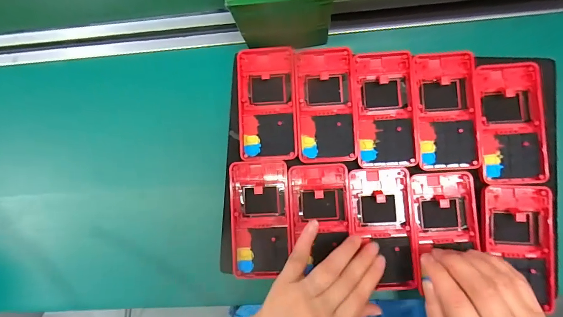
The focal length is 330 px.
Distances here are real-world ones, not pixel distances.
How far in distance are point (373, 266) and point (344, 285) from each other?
0.037m

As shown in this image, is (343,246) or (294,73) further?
(294,73)

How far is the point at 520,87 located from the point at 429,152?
0.121 meters

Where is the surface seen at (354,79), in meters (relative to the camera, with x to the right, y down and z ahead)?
(0.078, -0.085, 0.359)

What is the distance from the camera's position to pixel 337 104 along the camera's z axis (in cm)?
36.6

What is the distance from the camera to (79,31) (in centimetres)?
54.3

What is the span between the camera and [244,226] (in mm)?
359

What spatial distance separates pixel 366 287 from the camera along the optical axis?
1.019ft

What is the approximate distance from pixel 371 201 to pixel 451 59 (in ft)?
0.573

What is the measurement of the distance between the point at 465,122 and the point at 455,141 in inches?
0.85

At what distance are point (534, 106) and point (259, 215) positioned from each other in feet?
1.010

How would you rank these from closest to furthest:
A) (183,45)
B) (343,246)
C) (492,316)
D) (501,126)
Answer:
(492,316) < (343,246) < (501,126) < (183,45)

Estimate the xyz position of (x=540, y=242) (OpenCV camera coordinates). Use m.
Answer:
(0.260, 0.084, 0.335)

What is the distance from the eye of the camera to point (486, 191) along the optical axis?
0.337 meters

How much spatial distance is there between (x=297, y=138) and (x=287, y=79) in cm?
6.9

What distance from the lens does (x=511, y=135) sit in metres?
0.344

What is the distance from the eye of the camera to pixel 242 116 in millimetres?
369

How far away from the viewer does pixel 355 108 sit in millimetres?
355

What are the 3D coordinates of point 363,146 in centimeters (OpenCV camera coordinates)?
(8.7, -1.2, 35.6)

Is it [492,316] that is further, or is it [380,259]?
[380,259]

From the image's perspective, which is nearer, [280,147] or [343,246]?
[343,246]

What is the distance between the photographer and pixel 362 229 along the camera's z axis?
0.350 metres

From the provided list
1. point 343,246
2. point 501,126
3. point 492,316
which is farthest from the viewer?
point 501,126
